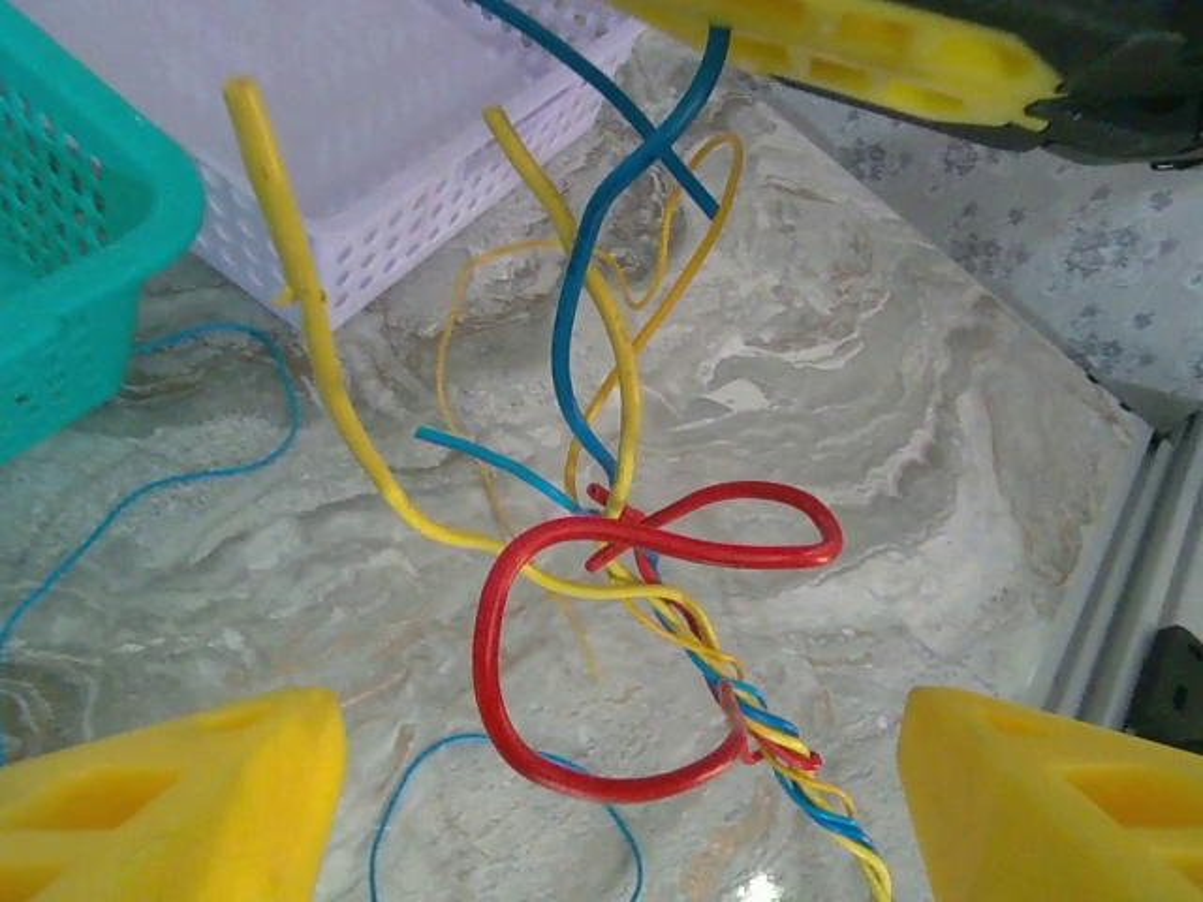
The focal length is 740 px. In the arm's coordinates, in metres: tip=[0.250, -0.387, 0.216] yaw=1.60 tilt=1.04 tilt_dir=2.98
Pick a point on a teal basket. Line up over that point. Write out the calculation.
Teal basket: at (102, 196)
Going straight down, the gripper lands at: (447, 843)
Error right in the picture ≈ -0.143 m
Error up in the picture ≈ 0.176 m
Picture right, in the arm's axes = (cos(yaw), sin(yaw)) = (cos(1.60), sin(1.60)) = (-0.029, 1.000)
Picture up, in the arm's axes = (-sin(yaw), cos(yaw)) = (-1.000, -0.029)
Move = error right · picture right + error up · picture up = -0.143 · (-0.029, 1.000) + 0.176 · (-1.000, -0.029) = (-0.172, -0.148) m
Goal = tip + move = (0.250, -0.387) + (-0.172, -0.148) = (0.078, -0.535) m
Length of the move = √((-0.172)² + (-0.148)²) = 0.227 m
Lined up before the move (within 0.02 m)? 0.227 ≥ 0.02, so no
